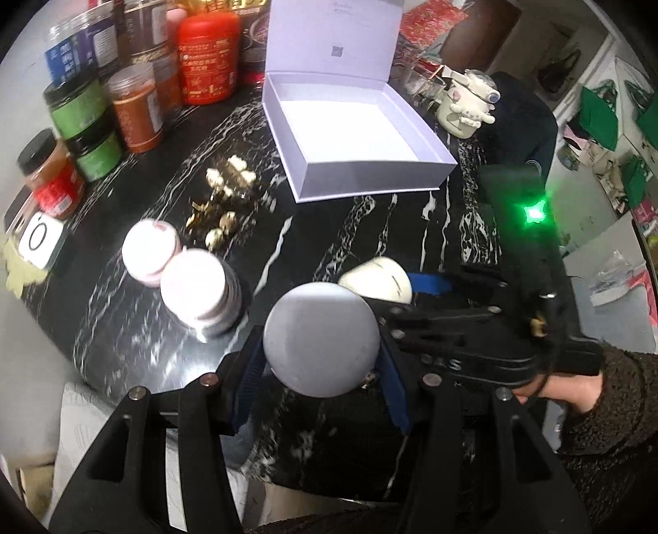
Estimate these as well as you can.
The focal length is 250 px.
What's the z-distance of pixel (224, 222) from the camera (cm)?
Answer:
22.6
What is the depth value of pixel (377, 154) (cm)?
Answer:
35.6
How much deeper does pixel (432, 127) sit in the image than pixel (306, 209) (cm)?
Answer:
17.6
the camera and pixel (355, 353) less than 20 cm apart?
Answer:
yes
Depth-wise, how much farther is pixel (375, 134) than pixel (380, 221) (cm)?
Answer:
7.6
